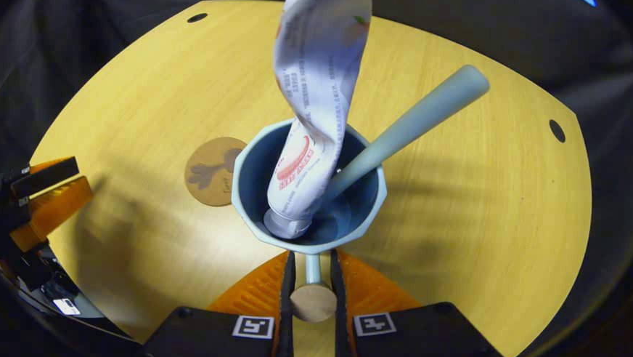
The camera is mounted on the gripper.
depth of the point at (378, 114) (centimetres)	24.3
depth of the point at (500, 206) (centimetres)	19.3
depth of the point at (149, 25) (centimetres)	46.8
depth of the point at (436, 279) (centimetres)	17.1
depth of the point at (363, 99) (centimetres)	25.3
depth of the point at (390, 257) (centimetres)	18.3
